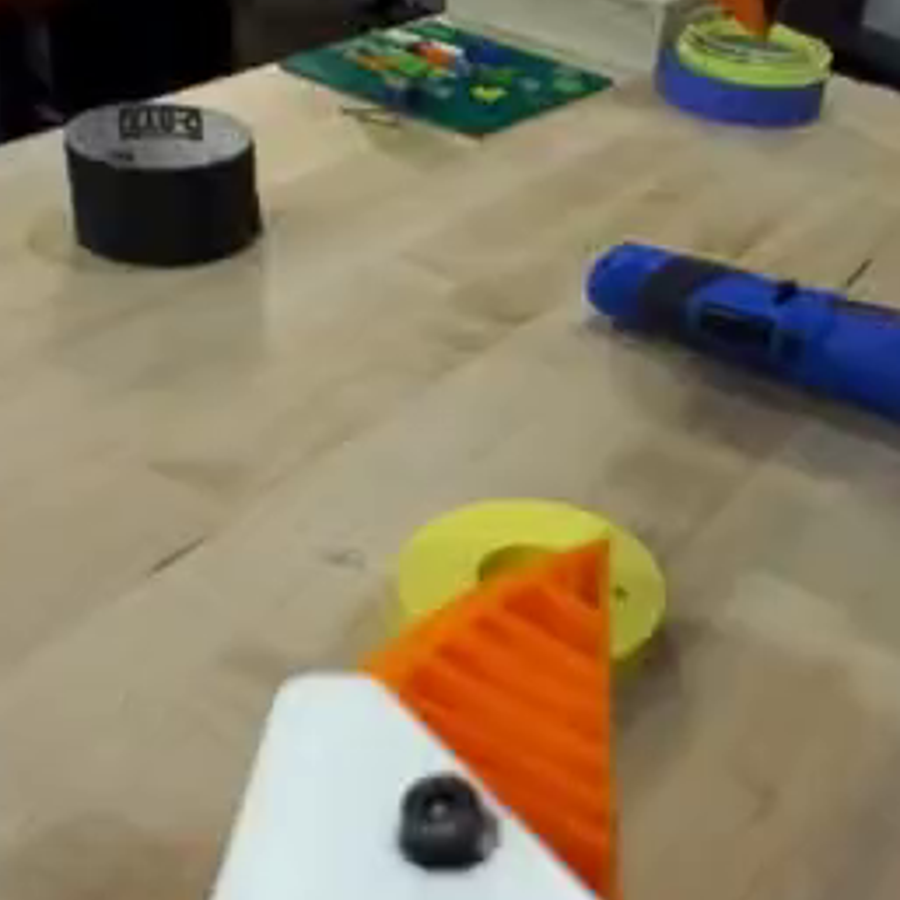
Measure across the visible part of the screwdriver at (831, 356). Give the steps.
Physical size: about 4.1 cm
Opposite edges: (823, 390), (847, 298)
Apparent size = sqrt((847 - 823)^2 + (390 - 298)^2) = 95 px
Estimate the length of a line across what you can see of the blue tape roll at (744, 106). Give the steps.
Physical size: about 11.4 cm
Opposite edges: (655, 77), (816, 111)
Apparent size = sqrt((816 - 655)^2 + (111 - 77)^2) = 165 px
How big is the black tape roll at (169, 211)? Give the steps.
Physical size: about 8.0 cm
Opposite edges: (71, 185), (253, 185)
Apparent size = 253 - 71 = 182 px
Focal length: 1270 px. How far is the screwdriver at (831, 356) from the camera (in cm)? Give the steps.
Depth = focal length * physical size / apparent size = 1270 * 4.1 / 95 = 54.8 cm
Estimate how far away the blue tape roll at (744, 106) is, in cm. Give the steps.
Depth = focal length * physical size / apparent size = 1270 * 11.4 / 165 = 87.7 cm
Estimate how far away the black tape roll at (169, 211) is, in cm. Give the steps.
Depth = focal length * physical size / apparent size = 1270 * 8.0 / 182 = 55.8 cm
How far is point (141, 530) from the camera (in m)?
0.441
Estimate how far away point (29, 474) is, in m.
0.459
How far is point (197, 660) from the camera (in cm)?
39.5
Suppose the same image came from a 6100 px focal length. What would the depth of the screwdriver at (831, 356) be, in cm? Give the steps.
Depth = focal length * physical size / apparent size = 6100 * 4.1 / 95 = 263.3 cm
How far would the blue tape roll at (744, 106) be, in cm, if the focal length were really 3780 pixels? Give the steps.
Depth = focal length * physical size / apparent size = 3780 * 11.4 / 165 = 261.2 cm
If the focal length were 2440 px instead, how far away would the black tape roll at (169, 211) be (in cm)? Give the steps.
Depth = focal length * physical size / apparent size = 2440 * 8.0 / 182 = 107.3 cm
